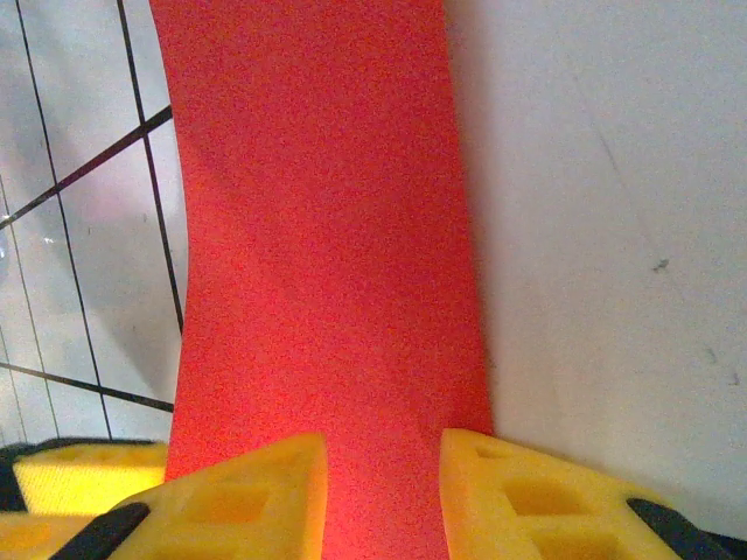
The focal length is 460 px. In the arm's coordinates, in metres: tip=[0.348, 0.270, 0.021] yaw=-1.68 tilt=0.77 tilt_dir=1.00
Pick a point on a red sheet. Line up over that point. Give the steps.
Red sheet: at (333, 323)
Spot straight below the gripper: (402, 443)
Error right in the picture ≈ -0.019 m
Error up in the picture ≈ 0.024 m
Picture right, in the arm's axes = (cos(yaw), sin(yaw)) = (cos(-1.68), sin(-1.68)) = (-0.109, -0.994)
Picture up, in the arm's axes = (-sin(yaw), cos(yaw)) = (0.994, -0.109)
Move = error right * picture right + error up * picture up = -0.019 * (-0.109, -0.994) + 0.024 * (0.994, -0.109) = (0.026, 0.016) m
Target = tip + move = (0.348, 0.270) + (0.026, 0.016) = (0.374, 0.286) m
Length of the move = sqrt(0.026^2 + 0.016^2) = 0.031 m
Lined up to begin with (within 0.02 m)? 0.031 >= 0.02, so no
